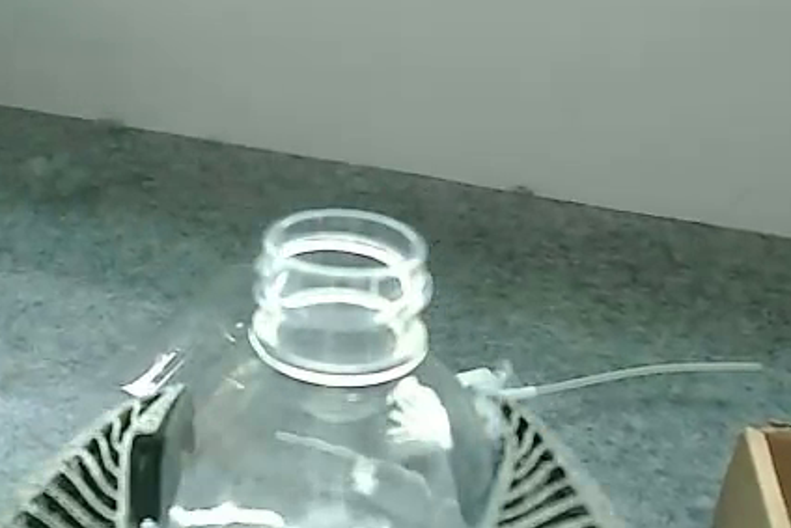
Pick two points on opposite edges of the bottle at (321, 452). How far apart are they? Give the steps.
Physical span ≈ 4.2 cm
Edges: (165, 451), (499, 454)
Span in the image = √((499 - 165)² + (454 - 451)²) = 334 px
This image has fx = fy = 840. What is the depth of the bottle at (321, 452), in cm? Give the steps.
Distance = focal length · physical span / span in the image = 840 · 4.2 / 334 = 10.6 cm
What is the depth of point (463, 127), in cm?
46.7
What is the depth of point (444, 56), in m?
0.45
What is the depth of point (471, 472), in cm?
10.2
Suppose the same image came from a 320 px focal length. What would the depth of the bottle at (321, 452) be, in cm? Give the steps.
Distance = focal length · physical span / span in the image = 320 · 4.2 / 334 = 4.0 cm
